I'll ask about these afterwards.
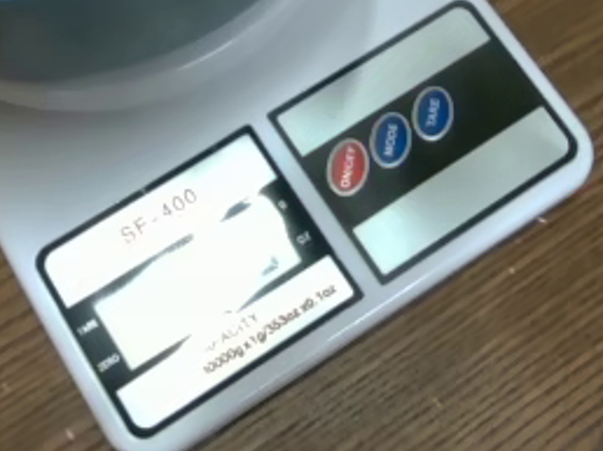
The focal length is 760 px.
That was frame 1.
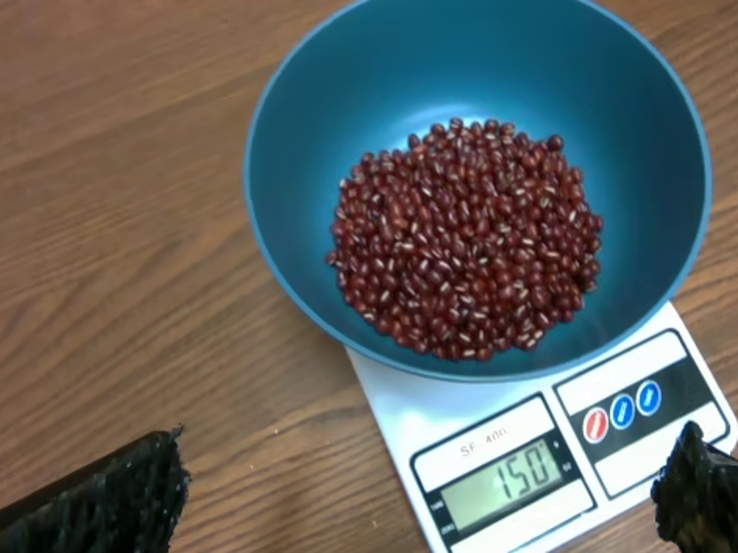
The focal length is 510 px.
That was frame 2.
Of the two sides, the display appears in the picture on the right.
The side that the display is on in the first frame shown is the left.
